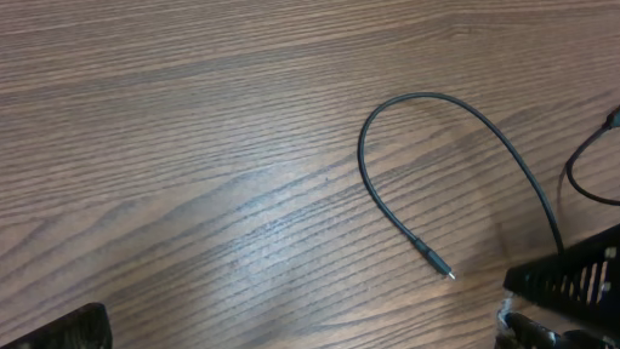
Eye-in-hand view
Between the spot at (386, 293) and the spot at (550, 274), the one lying at greater depth is the spot at (386, 293).
The distance between the lens and the spot at (561, 44) is 39 centimetres.
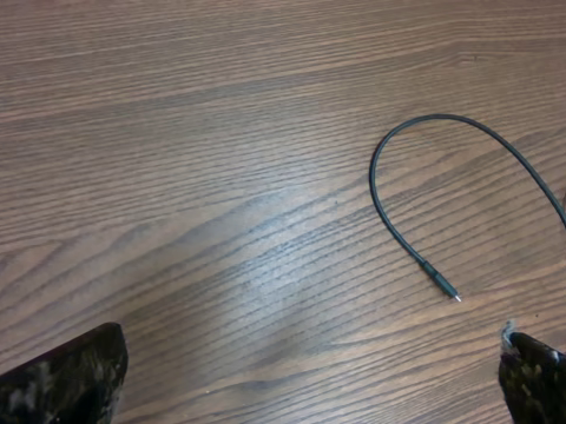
The distance between the lens and the spot at (197, 368) is 27 centimetres.
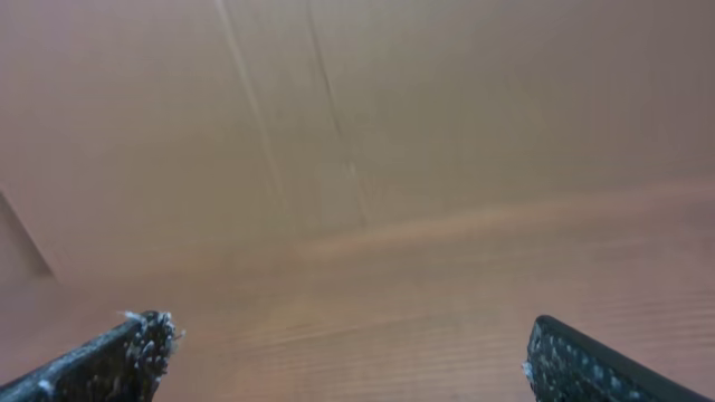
The distance between the lens and the spot at (684, 346) is 28 centimetres.
